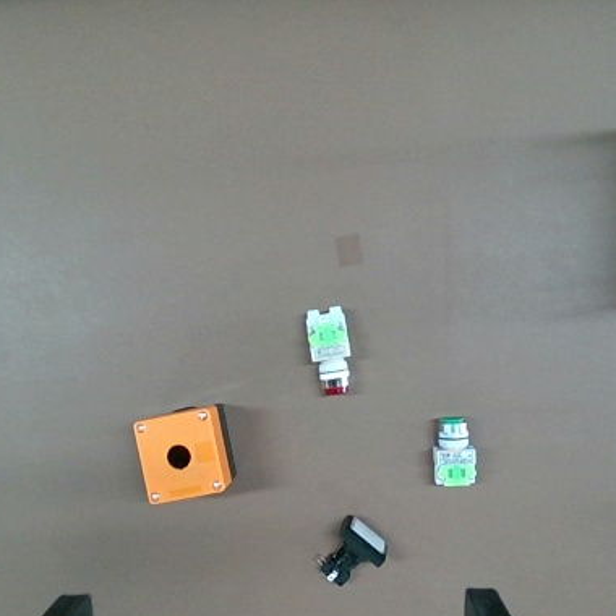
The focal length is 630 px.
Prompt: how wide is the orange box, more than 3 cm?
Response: yes

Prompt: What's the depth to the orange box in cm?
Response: Roughly 56.8 cm from the viewpoint.

